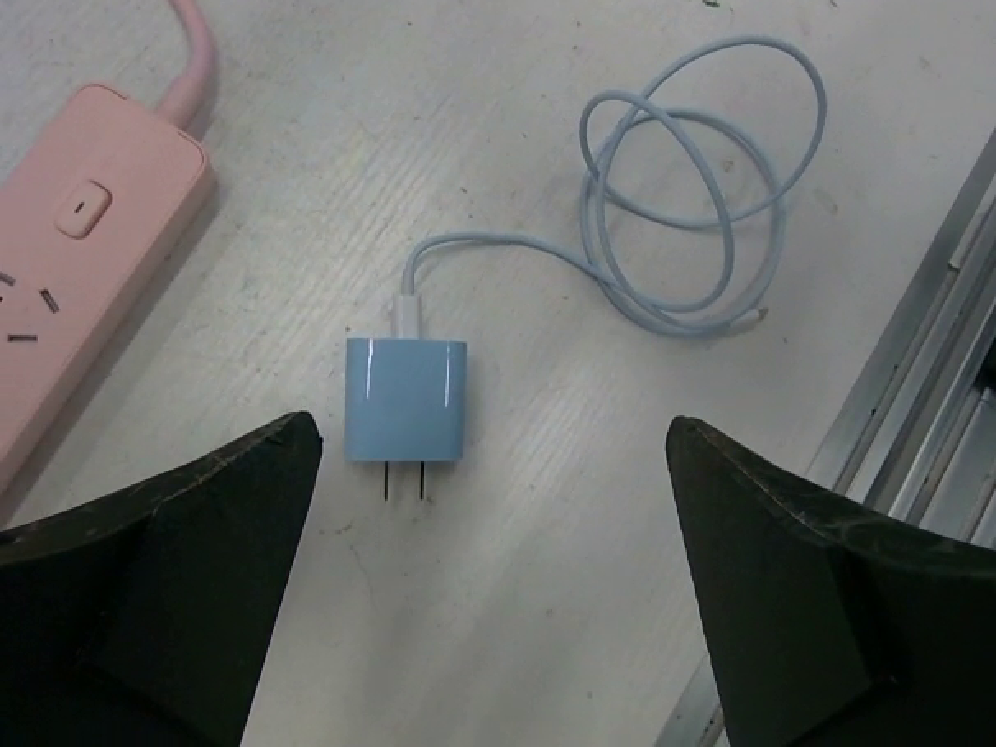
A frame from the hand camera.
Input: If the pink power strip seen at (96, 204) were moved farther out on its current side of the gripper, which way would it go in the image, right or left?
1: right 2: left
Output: 2
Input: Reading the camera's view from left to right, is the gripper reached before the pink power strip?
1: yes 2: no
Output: 2
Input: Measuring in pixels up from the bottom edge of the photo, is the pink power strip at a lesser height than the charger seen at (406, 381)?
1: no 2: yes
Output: 1
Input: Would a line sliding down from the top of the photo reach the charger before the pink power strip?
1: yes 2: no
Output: 2
